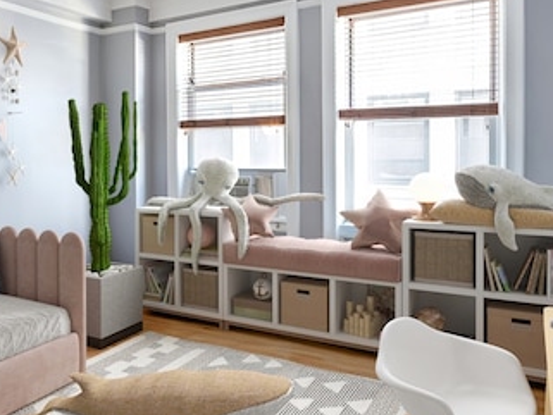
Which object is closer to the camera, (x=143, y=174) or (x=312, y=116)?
(x=312, y=116)

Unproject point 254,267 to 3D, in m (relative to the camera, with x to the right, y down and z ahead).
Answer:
(-0.17, 0.40, 3.54)

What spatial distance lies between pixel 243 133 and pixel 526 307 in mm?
2395

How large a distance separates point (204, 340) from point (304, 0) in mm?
2584

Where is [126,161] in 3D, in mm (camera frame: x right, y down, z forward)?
(-1109, -345, 3640)

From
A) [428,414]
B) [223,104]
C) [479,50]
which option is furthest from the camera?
[223,104]

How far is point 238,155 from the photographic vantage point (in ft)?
14.3

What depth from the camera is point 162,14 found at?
440 centimetres

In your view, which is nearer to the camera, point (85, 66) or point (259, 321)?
point (259, 321)

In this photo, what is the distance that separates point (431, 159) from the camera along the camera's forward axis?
3662 millimetres

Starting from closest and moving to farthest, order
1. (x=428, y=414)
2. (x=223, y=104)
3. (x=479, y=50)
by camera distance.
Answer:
(x=428, y=414) < (x=479, y=50) < (x=223, y=104)

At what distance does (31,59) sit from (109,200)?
1372 mm

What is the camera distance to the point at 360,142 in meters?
3.88

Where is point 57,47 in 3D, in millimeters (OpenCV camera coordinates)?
(-1853, -1353, 4049)

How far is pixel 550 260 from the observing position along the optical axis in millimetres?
2824

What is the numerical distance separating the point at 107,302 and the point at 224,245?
87 cm

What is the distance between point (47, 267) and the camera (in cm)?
285

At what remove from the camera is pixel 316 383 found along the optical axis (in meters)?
2.83

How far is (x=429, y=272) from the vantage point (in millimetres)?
3097

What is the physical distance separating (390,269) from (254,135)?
5.61 feet

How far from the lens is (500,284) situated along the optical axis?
2962 millimetres

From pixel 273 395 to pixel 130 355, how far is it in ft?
4.35
